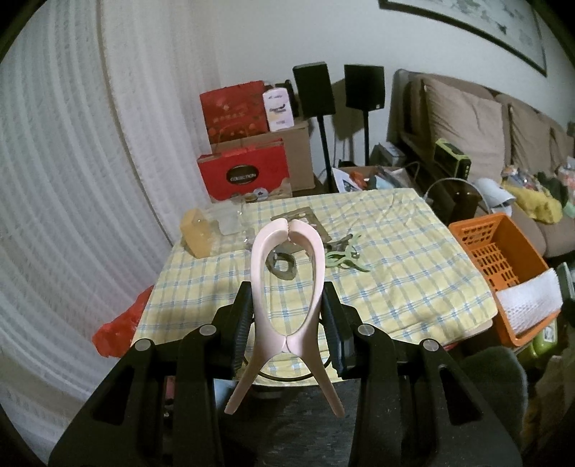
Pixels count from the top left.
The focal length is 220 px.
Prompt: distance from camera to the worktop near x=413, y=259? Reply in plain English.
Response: Along the camera's viewing axis, the worktop near x=413, y=259 is 32.7 cm out.

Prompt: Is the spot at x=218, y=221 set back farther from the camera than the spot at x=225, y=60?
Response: no

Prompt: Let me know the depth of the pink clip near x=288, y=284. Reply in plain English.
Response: From where the picture was taken, the pink clip near x=288, y=284 is about 33.6 cm away.

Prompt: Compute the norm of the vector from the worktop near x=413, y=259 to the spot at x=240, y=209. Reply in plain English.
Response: Straight-line distance, the worktop near x=413, y=259 to the spot at x=240, y=209: 32.7 cm.

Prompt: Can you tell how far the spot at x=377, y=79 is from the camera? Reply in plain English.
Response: As far as I can tell, the spot at x=377, y=79 is 75.2 cm from the camera.

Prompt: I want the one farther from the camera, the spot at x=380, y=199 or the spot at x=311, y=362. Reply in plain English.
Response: Seen from the camera, of the spot at x=380, y=199 and the spot at x=311, y=362 the further one is the spot at x=380, y=199.

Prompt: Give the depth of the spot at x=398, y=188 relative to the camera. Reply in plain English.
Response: The camera depth at the spot at x=398, y=188 is 48.8 cm.

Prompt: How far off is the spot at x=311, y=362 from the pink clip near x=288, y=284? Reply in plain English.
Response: Measured in 3D, the distance from the pink clip near x=288, y=284 to the spot at x=311, y=362 is 23.2 cm.

